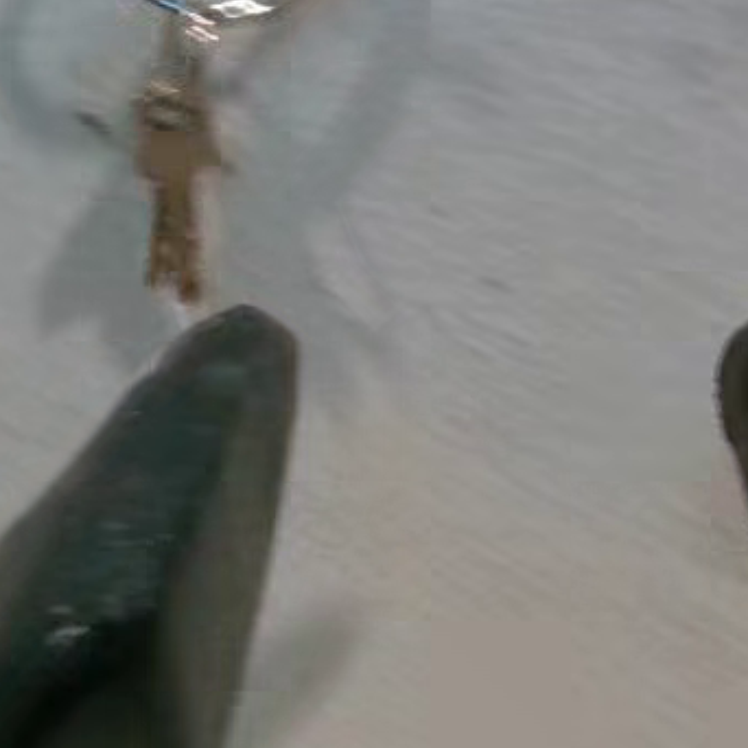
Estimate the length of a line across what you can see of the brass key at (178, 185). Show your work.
Actual size ≈ 5.1 cm
Edge pixels: (178, 16), (178, 296)
Size in the image = 296 - 16 = 280 px
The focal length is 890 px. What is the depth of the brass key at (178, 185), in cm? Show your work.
Distance from the camera = focal length * actual size / size in the image = 890 * 5.1 / 280 = 16.2 cm
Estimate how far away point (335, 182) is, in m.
0.152
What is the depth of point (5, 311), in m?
0.181
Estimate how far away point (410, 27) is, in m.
0.140
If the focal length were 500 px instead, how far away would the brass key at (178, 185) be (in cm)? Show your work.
Distance from the camera = focal length * actual size / size in the image = 500 * 5.1 / 280 = 9.1 cm
